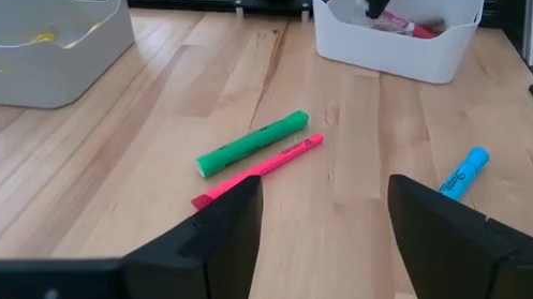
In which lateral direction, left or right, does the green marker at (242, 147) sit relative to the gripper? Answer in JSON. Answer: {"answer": "left"}
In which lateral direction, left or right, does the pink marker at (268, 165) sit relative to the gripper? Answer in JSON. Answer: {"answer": "left"}
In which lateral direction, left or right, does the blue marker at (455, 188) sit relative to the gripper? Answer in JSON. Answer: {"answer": "right"}
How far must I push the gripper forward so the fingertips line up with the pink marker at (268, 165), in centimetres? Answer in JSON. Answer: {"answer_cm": 18.7}
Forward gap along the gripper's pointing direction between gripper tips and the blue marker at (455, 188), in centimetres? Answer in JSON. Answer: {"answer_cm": 15.5}
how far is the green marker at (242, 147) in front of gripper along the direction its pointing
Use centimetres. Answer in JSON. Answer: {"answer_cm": 20.1}
